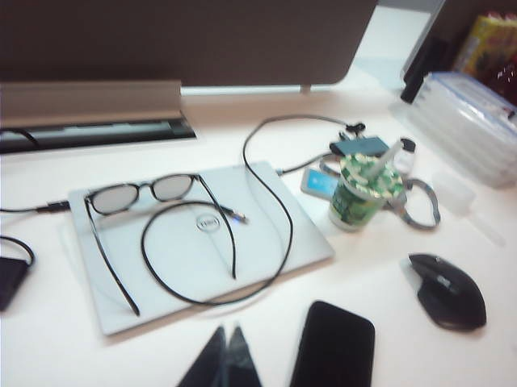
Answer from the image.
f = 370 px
Q1. Tell me how far the end effector's fingertips are from the phone at (334, 347). I need it in mm. Return JSON.
A1. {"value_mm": 346}

Q2. Estimate the distance from the fingertips to the charger plug at (237, 215). I need it in mm. Return JSON.
A2. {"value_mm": 414}

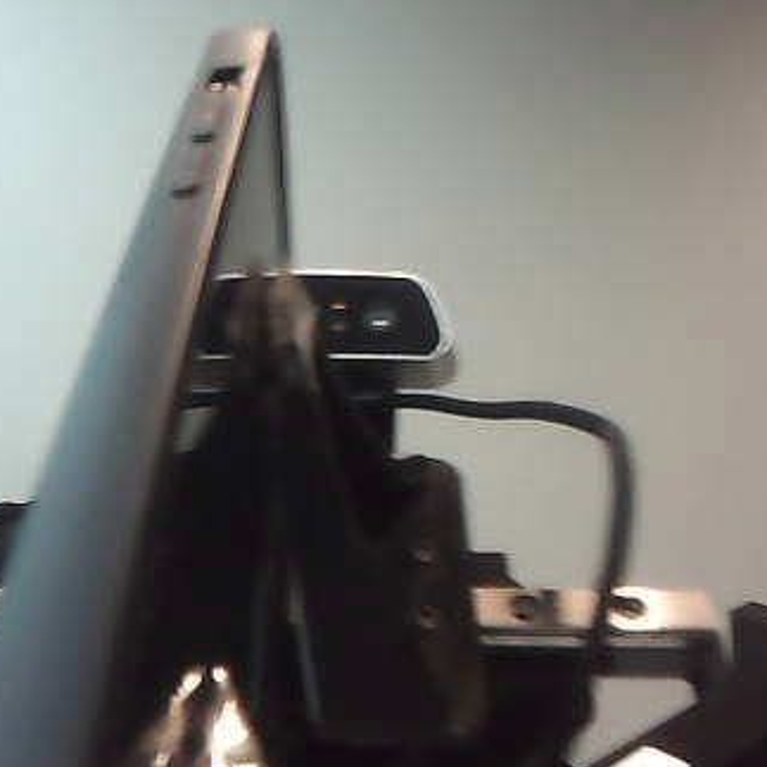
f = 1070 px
Q3. Tell me how far the end effector's fingertips are from the black phone at (146, 421). I need it in mm. Return JSON.
A3. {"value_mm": 28}

